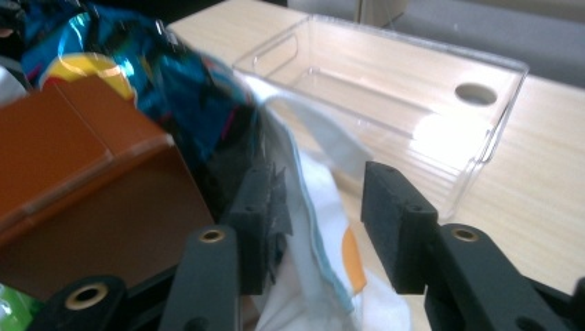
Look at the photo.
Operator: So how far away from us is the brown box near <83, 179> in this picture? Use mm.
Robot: 75
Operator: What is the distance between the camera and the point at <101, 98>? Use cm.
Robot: 9.7
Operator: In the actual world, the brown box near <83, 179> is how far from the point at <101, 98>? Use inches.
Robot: 1.4
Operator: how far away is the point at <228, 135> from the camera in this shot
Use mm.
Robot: 142
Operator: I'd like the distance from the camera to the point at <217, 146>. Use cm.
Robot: 14.2
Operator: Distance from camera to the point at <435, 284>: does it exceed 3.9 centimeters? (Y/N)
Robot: Y
